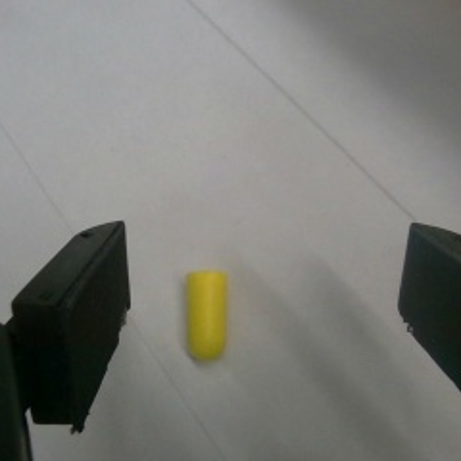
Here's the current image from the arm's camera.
the small yellow earplug depth (from camera):
12.0 cm
true length of the small yellow earplug:
2.5 cm
the small yellow earplug real width:
1.0 cm
